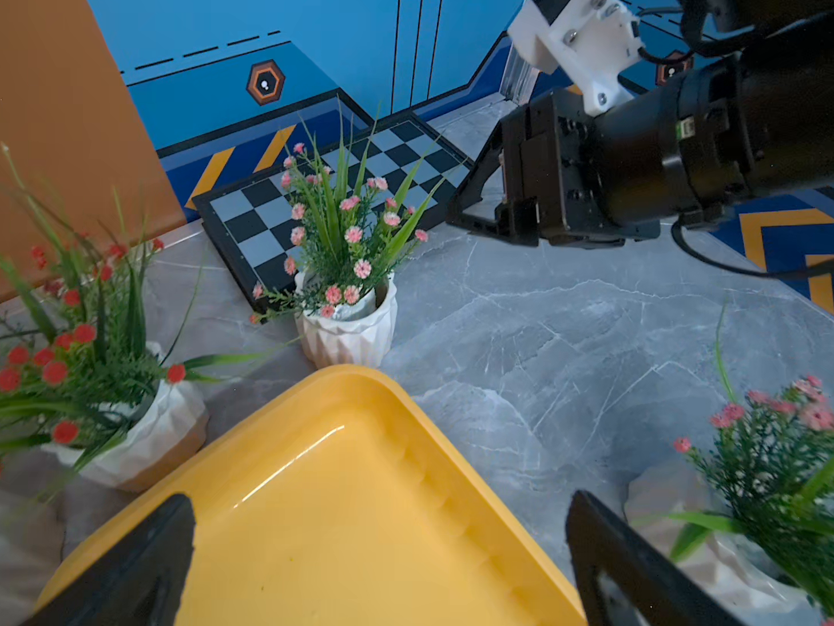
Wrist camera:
The pot at pixel (350,338): still ahead of the fingertips after they advance 400 mm in the direction they face?
A: Yes B: No

B: No

In gripper coordinates, how is the shallow yellow plastic storage box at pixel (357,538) offset from the fingertips?
A: left by 18 mm, up by 192 mm, forward by 116 mm B: left by 18 mm, down by 192 mm, forward by 116 mm

B: left by 18 mm, down by 192 mm, forward by 116 mm

What direction, left or right, puts the gripper in line with the pot at pixel (350,338)?
A: right B: left

B: left

teleop check: sideways distance from claw to the black-and-grey checkered board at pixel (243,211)?
A: right by 151 mm B: left by 151 mm

B: left by 151 mm

After going 800 mm forward, am I still short of the black-and-grey checkered board?
A: Yes B: No

B: No

